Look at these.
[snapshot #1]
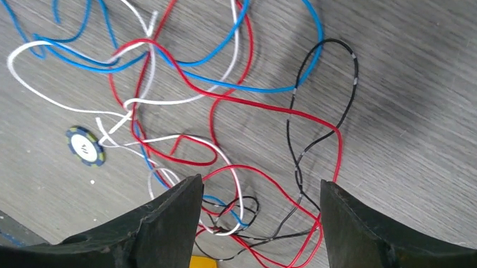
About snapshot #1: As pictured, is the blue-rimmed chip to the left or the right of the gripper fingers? left
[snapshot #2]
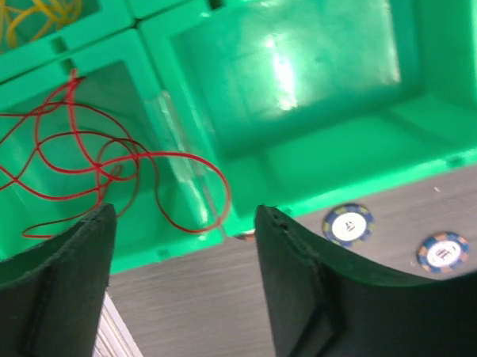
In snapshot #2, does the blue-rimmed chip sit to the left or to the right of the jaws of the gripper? right
